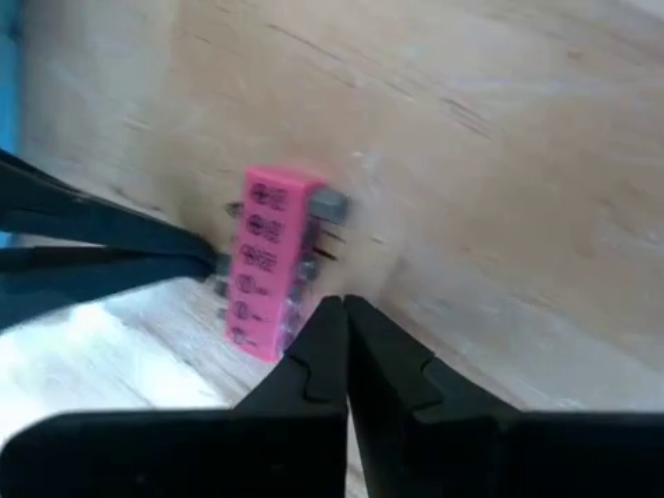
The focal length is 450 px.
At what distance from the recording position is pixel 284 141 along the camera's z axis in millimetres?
107

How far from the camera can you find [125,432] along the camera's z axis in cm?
3.4

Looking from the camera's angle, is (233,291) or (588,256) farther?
(233,291)

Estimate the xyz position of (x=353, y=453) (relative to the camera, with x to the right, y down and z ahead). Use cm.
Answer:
(0.6, 5.4, 12.0)

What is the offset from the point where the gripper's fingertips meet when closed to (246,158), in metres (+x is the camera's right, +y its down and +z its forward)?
(-0.027, -0.042, 0.005)

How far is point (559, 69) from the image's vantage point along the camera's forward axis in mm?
76

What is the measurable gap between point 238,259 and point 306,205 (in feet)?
0.07

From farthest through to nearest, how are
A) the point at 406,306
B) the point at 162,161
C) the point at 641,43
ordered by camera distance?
the point at 162,161
the point at 406,306
the point at 641,43

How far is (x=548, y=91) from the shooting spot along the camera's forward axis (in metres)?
0.08

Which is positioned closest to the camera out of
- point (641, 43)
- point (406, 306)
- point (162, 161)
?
point (641, 43)

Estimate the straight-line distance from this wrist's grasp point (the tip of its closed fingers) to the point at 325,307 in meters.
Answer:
0.01

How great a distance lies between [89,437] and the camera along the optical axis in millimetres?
34

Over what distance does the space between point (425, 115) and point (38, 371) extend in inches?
8.59

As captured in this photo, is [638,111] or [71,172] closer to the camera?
[638,111]

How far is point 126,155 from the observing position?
13.8cm

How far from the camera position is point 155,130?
129 mm

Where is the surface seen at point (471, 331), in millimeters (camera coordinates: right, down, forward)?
(29, 17, 94)

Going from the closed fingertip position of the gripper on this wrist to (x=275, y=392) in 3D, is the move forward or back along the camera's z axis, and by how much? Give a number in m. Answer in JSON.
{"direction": "back", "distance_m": 0.046}

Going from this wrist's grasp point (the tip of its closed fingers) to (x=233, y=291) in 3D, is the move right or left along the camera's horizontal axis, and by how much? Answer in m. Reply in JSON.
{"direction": "left", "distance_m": 0.030}

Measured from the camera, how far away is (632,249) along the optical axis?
77 millimetres

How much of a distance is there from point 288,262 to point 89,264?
0.05 m

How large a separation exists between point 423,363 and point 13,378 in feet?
0.80

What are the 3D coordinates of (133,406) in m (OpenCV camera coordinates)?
(-0.076, 0.060, 0.168)

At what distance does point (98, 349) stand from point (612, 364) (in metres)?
0.17

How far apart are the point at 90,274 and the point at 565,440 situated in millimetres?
108

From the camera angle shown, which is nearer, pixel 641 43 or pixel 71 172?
pixel 641 43

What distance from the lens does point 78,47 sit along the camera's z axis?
0.14 meters
